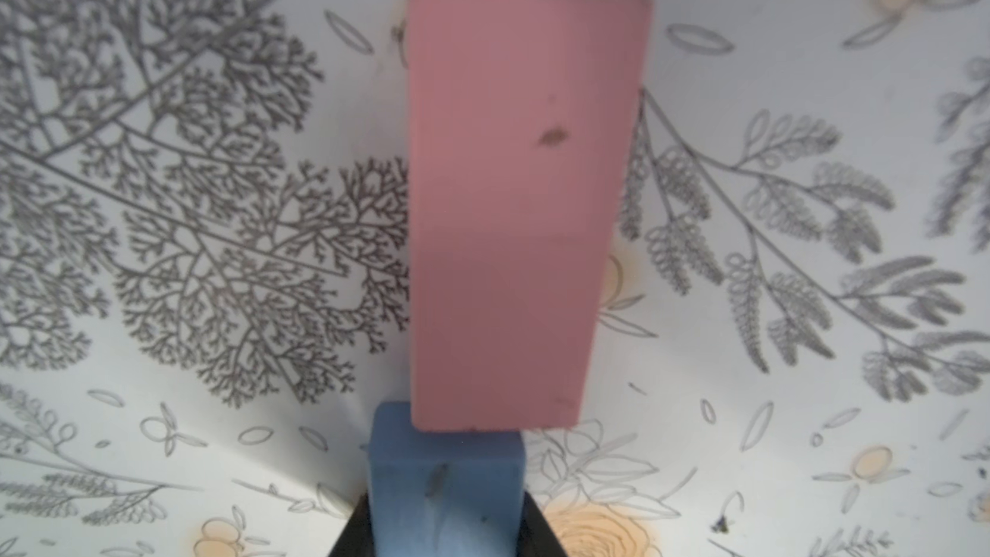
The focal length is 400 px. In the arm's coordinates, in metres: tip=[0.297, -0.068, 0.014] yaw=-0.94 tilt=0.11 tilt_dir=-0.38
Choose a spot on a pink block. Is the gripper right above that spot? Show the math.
Pink block: at (517, 206)
Going straight down, the gripper lands at: (439, 509)
Error right in the image ~ 0.010 m
Error up in the image ~ 0.071 m
Image right, in the arm's axes = (cos(yaw), sin(yaw)) = (cos(-0.94), sin(-0.94)) = (0.590, -0.808)
Image up, in the arm's axes = (-sin(yaw), cos(yaw)) = (0.808, 0.590)
Move = error right * image right + error up * image up = 0.010 * (0.590, -0.808) + 0.071 * (0.808, 0.590) = (0.063, 0.034) m
Target = tip + move = (0.297, -0.068) + (0.063, 0.034) = (0.360, -0.034) m
Length of the move = sqrt(0.063**2 + 0.034**2) = 0.072 m
Lined up (within 0.02 m)? 0.072 >= 0.02, so no
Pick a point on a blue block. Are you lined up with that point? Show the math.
Blue block: at (444, 546)
Going straight down, the gripper lands at: (439, 509)
Error right in the image ~ 0.000 m
Error up in the image ~ 0.009 m, after correcting for the viewing angle (in raw pixels, the point is below the landing spot)
Image right, in the arm's axes = (cos(yaw), sin(yaw)) = (cos(-0.94), sin(-0.94)) = (0.590, -0.808)
Image up, in the arm's axes = (-sin(yaw), cos(yaw)) = (0.808, 0.590)
Move = error right * image right + error up * image up = 0.000 * (0.590, -0.808) + 0.009 * (0.808, 0.590) = (0.007, 0.005) m
Target = tip + move = (0.297, -0.068) + (0.007, 0.005) = (0.304, -0.063) m
Length of the move = sqrt(0.007**2 + 0.005**2) = 0.009 m
Lined up (within 0.02 m)? 0.009 < 0.02, so yes
